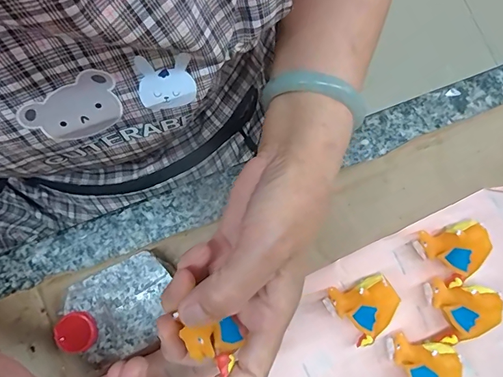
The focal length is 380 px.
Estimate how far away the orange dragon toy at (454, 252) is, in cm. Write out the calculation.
Endpoints: (417, 248), (492, 248)
Physical size: about 5.2 cm
Apparent size = 492 - 417 = 75 px
Depth = focal length * physical size / apparent size = 380 * 5.2 / 75 = 26.3 cm
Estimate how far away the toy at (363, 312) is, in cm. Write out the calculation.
Endpoints: (329, 288), (373, 343)
Physical size: about 4.8 cm
Apparent size = sqrt((373 - 329)^2 + (343 - 288)^2) = 70 px
Depth = focal length * physical size / apparent size = 380 * 4.8 / 70 = 26.1 cm
